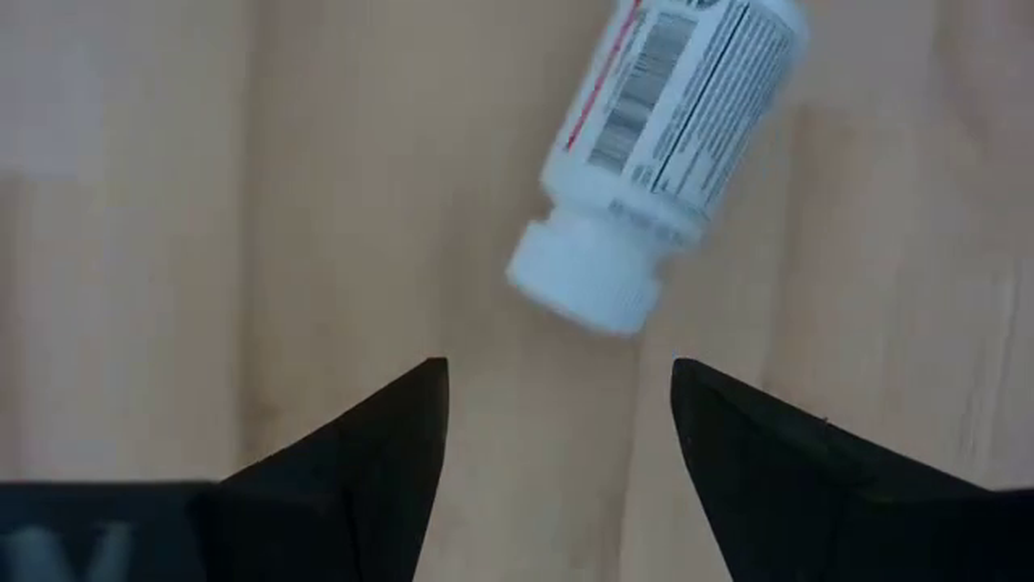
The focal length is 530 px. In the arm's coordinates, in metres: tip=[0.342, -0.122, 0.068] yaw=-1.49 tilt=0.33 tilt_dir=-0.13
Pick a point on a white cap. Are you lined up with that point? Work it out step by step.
White cap: pixel (579, 269)
Where the gripper would land: (535, 344)
Error right in the picture ≈ 0.008 m
Error up in the picture ≈ 0.024 m
Picture right, in the arm's axes = (cos(yaw), sin(yaw)) = (cos(-1.49), sin(-1.49)) = (0.081, -0.997)
Picture up, in the arm's axes = (-sin(yaw), cos(yaw)) = (0.997, 0.081)
Move = error right × picture right + error up × picture up = 0.008 × (0.081, -0.997) + 0.024 × (0.997, 0.081) = (0.025, -0.006) m
Target = tip + move = (0.342, -0.122) + (0.025, -0.006) = (0.367, -0.128) m
Distance to move = √(0.025² + (-0.006)²) = 0.026 m
Lined up (within 0.02 m)? 0.026 ≥ 0.02, so no
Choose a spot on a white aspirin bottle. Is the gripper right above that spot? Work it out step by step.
White aspirin bottle: pixel (695, 59)
Where the gripper would land: (535, 344)
Error right in the picture ≈ 0.034 m
Error up in the picture ≈ 0.075 m
Picture right, in the arm's axes = (cos(yaw), sin(yaw)) = (cos(-1.49), sin(-1.49)) = (0.081, -0.997)
Picture up, in the arm's axes = (-sin(yaw), cos(yaw)) = (0.997, 0.081)
Move = error right × picture right + error up × picture up = 0.034 × (0.081, -0.997) + 0.075 × (0.997, 0.081) = (0.078, -0.028) m
Target = tip + move = (0.342, -0.122) + (0.078, -0.028) = (0.420, -0.150) m
Distance to move = √(0.078² + (-0.028)²) = 0.083 m
Lined up (within 0.02 m)? 0.083 ≥ 0.02, so no
